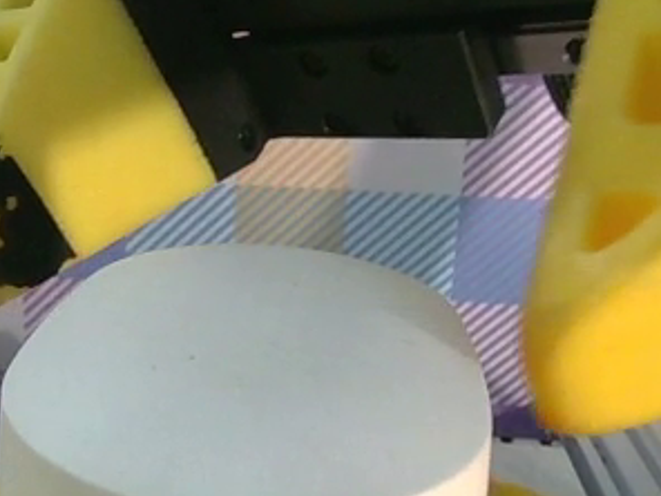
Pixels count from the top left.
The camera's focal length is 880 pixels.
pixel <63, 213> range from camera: 14.1cm
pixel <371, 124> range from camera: 17.4cm
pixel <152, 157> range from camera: 15.9cm
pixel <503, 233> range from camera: 70.5cm
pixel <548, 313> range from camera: 7.5cm
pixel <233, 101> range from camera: 17.9cm
